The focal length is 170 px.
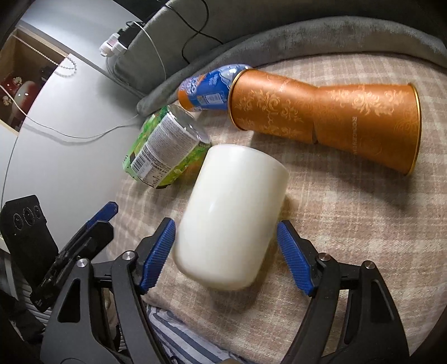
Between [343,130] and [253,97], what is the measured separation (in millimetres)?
81

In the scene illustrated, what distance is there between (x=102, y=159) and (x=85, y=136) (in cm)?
9.3

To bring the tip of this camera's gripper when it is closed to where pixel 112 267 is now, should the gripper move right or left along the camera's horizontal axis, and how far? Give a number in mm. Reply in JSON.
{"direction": "left", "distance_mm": 53}

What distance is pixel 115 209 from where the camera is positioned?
192 mm

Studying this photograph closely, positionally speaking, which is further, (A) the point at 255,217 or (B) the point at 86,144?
(B) the point at 86,144

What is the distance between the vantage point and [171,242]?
103 mm

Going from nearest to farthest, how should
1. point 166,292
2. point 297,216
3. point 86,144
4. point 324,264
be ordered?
1. point 324,264
2. point 297,216
3. point 166,292
4. point 86,144

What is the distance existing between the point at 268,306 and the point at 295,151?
0.488ft

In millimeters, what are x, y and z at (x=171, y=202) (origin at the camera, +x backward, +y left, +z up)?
(-243, 78, -38)

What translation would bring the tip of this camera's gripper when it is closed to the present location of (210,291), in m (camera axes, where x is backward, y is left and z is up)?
(-0.023, 0.015, -0.084)

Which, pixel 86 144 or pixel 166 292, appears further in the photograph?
pixel 86 144

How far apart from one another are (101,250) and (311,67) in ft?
1.01

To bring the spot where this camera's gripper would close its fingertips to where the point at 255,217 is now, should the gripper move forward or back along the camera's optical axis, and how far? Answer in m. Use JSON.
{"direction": "back", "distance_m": 0.033}

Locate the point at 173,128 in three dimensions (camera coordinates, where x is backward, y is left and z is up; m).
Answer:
(-0.181, 0.058, 0.055)

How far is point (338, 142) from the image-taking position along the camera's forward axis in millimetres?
105

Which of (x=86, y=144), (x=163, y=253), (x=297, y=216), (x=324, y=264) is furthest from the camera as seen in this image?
(x=86, y=144)

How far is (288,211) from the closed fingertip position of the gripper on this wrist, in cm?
5.7

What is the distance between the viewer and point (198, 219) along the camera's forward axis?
10.0 cm

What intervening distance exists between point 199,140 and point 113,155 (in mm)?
412

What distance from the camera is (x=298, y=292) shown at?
4.21 inches

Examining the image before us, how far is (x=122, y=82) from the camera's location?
41.4cm

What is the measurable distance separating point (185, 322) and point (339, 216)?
7.98 inches

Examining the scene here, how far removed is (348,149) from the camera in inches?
4.08

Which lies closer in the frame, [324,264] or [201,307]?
[324,264]

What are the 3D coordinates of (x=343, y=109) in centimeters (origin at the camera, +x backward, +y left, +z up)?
(-8.9, -8.0, 4.5)

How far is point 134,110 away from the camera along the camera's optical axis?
1.639 feet

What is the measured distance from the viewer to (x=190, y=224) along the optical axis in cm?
10.2
